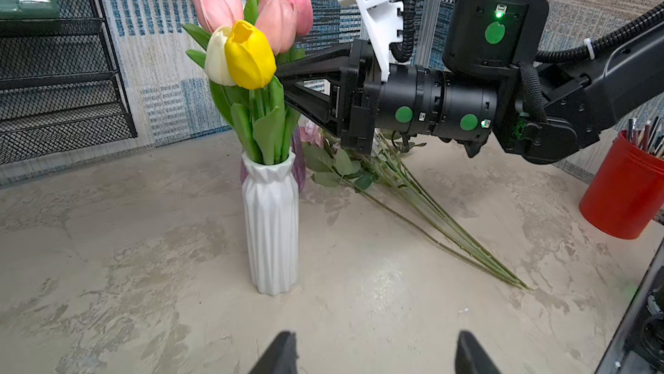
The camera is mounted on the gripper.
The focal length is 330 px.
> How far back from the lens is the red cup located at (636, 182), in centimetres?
55.1 centimetres
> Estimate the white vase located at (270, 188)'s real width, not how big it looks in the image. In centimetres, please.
5.4 centimetres
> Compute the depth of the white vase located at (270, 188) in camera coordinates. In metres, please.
0.339 metres
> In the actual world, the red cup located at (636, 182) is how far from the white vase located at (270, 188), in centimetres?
57.9 centimetres
